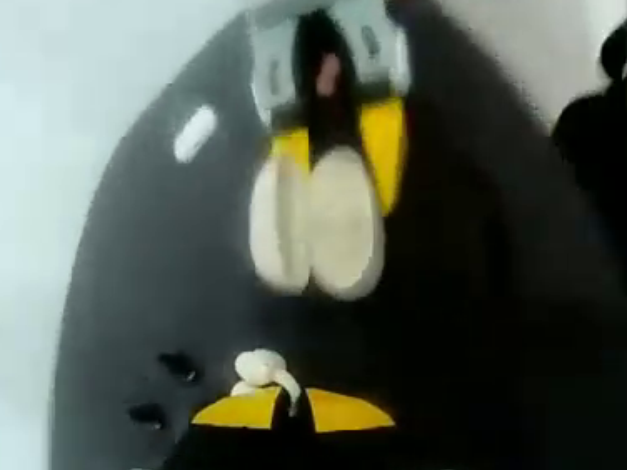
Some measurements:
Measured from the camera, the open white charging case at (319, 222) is 151 mm away.
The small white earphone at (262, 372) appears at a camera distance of 117 mm.
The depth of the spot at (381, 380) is 140 mm.
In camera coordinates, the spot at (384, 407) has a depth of 134 mm.
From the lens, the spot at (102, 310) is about 372 mm away.
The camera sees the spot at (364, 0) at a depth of 172 mm.
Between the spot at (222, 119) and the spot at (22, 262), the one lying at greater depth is the spot at (22, 262).
